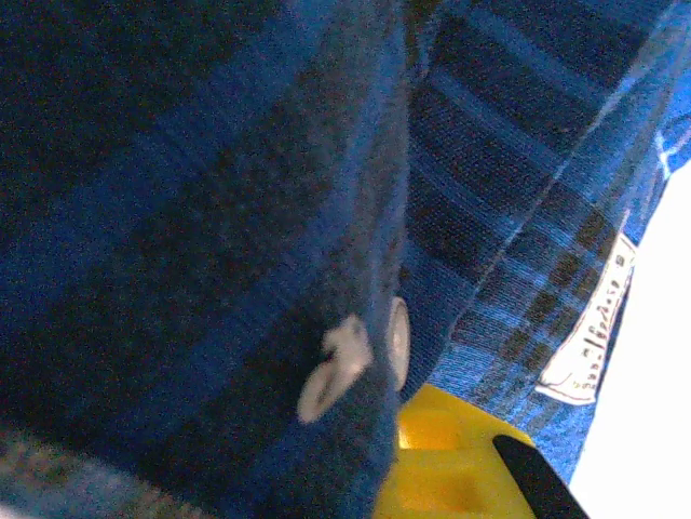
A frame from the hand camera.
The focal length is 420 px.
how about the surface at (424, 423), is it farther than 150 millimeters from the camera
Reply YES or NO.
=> NO
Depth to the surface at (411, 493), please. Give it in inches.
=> I'd say 2.2 inches.
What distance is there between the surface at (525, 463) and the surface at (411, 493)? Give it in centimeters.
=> Approximately 1.7 centimeters.
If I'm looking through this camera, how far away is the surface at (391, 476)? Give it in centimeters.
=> 5.6 centimeters or so.
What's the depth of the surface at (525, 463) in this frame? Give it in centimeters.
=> 5.8 centimeters from the camera.
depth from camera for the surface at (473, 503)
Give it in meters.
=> Somewhere near 0.053 meters.
